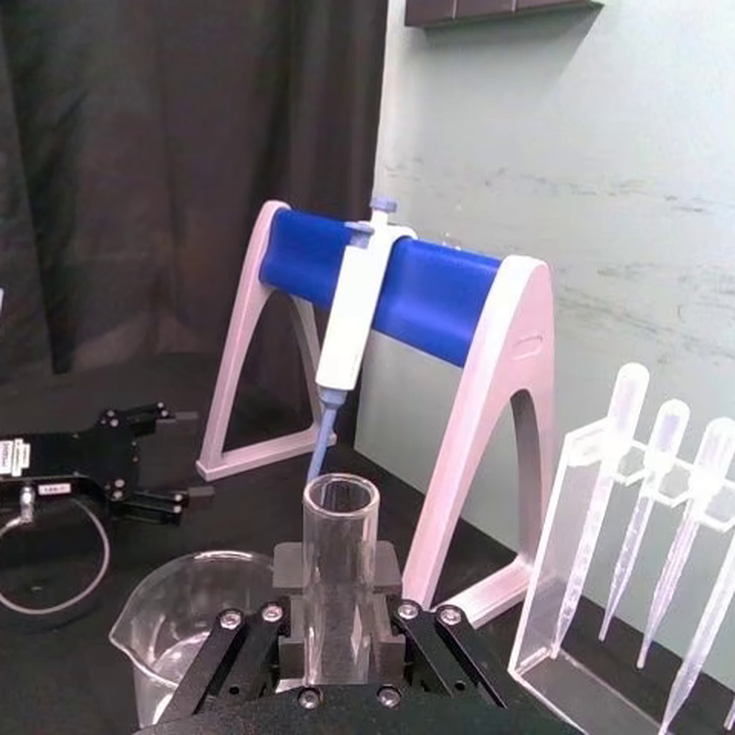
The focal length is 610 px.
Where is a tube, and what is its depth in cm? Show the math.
Pixel: (345, 573)
Edge pixels: (303, 578), (372, 578)
Size in pixels = 372 - 303 = 69 px
Actual size ≈ 1.6 cm
Distance = focal length × actual size / size in pixels = 610 × 1.6 / 69 = 14.1 cm
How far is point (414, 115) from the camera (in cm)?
87.6
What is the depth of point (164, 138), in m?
0.82
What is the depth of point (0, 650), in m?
0.42
